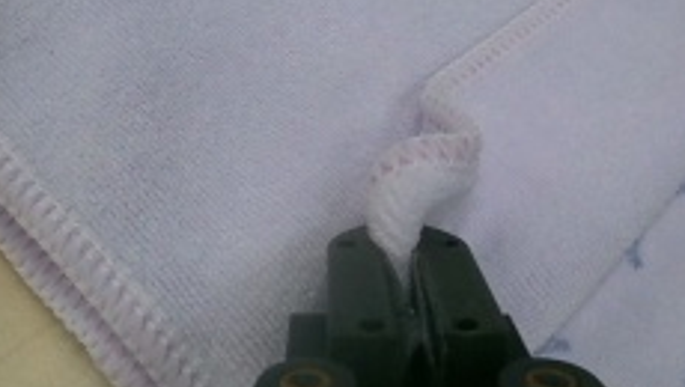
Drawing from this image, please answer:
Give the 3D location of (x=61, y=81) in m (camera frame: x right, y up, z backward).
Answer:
(-0.046, 0.018, -0.106)

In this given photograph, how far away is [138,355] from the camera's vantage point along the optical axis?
87 millimetres

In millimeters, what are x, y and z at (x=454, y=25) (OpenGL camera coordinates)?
(28, 42, -165)

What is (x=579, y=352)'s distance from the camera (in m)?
0.124

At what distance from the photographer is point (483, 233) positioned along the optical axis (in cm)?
13.0

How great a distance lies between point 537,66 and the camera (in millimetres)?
169

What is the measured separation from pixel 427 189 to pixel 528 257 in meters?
0.030

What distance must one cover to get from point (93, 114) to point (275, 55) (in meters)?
0.042

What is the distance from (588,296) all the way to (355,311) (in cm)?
6.8

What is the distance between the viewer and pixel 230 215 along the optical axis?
0.106 m

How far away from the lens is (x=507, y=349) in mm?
76

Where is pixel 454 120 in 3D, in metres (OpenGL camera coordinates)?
(0.024, 0.016, -0.142)

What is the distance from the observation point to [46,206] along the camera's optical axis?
0.301 ft

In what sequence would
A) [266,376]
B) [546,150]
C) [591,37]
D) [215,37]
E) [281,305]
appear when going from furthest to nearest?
[591,37], [546,150], [215,37], [281,305], [266,376]

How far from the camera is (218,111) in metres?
0.118

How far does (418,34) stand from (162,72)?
0.066m

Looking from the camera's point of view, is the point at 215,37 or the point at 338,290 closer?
the point at 338,290

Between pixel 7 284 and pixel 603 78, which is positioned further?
pixel 603 78

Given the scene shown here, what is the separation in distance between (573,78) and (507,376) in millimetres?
120

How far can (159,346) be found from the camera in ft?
0.290

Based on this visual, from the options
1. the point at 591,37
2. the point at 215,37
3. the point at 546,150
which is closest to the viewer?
the point at 215,37

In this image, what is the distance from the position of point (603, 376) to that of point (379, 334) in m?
0.068

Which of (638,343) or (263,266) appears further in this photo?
(638,343)
